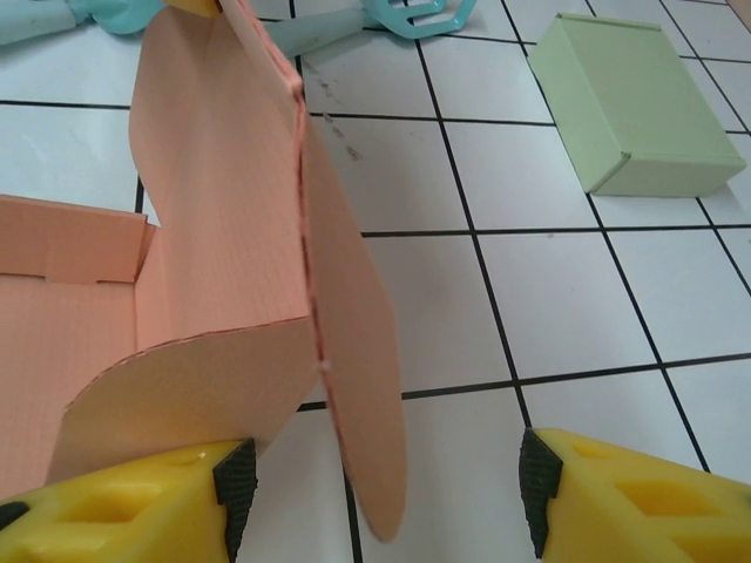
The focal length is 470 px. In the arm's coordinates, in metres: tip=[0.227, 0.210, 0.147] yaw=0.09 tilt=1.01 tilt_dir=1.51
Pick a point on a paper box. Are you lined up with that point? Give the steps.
Paper box: pixel (200, 357)
Where the gripper would land if it went straight down: (314, 511)
Error right in the picture ≈ -0.034 m
Error up in the picture ≈ 0.008 m
Picture right, in the arm's axes = (cos(yaw), sin(yaw)) = (cos(0.09), sin(0.09)) = (0.996, 0.090)
Picture up, in the arm's axes = (-sin(yaw), cos(yaw)) = (-0.090, 0.996)
Move = error right × picture right + error up × picture up = -0.034 × (0.996, 0.090) + 0.008 × (-0.090, 0.996) = (-0.035, 0.005) m
Goal = tip + move = (0.227, 0.210) + (-0.035, 0.005) = (0.192, 0.215) m
Distance to move = √((-0.035)² + 0.005²) = 0.035 m
Lined up (within 0.02 m)? 0.035 ≥ 0.02, so no
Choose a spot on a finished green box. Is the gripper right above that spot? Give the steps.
Finished green box: pixel (642, 134)
Where the gripper would land if it went straight down: (314, 511)
Error right in the picture ≈ 0.208 m
Error up in the picture ≈ 0.232 m
Picture right, in the arm's axes = (cos(yaw), sin(yaw)) = (cos(0.09), sin(0.09)) = (0.996, 0.090)
Picture up, in the arm's axes = (-sin(yaw), cos(yaw)) = (-0.090, 0.996)
Move = error right × picture right + error up × picture up = 0.208 × (0.996, 0.090) + 0.232 × (-0.090, 0.996) = (0.186, 0.250) m
Goal = tip + move = (0.227, 0.210) + (0.186, 0.250) = (0.413, 0.460) m
Distance to move = √(0.186² + 0.250²) = 0.312 m
Lined up (within 0.02 m)? 0.312 ≥ 0.02, so no
